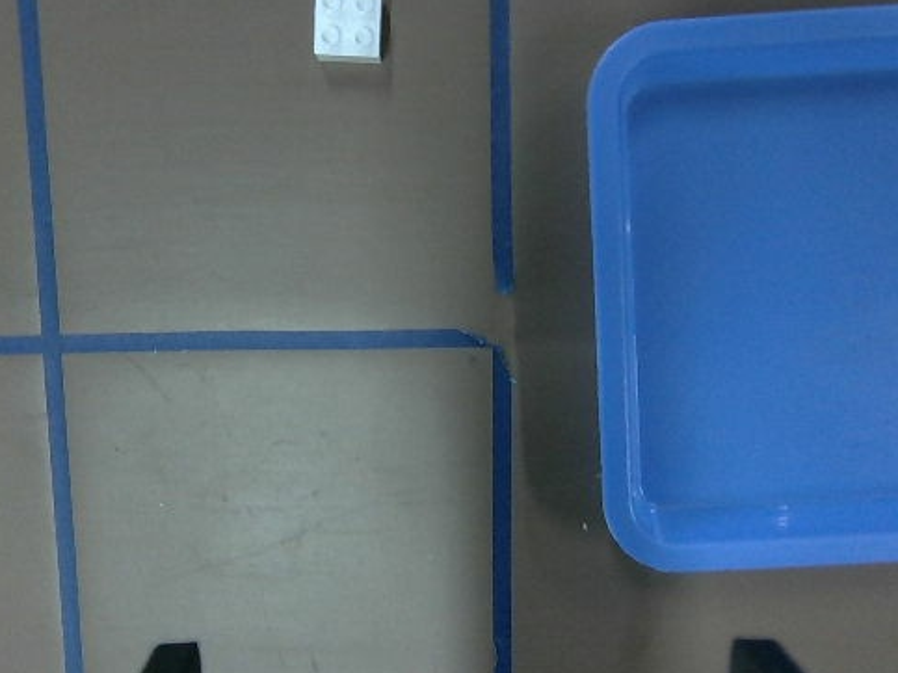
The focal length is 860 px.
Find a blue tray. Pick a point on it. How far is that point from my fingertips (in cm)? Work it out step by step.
Where the fingertips would meet: pixel (469, 650), depth ≈ 16.0 cm
Blue tray: pixel (792, 162), depth ≈ 42.1 cm
Ahead = object depth − fingertip depth = 42.1 − 16.0 = 26.1 cm
Right of the fingertips ≈ 17.8 cm
Down from the fingertips ≈ -14.4 cm
Distance = √(ahead² + right² + down²) = √(26.1² + 17.8² + (-14.4)²) = 34.7 cm
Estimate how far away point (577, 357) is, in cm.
43.8
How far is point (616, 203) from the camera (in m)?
0.389
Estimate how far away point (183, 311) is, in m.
0.441
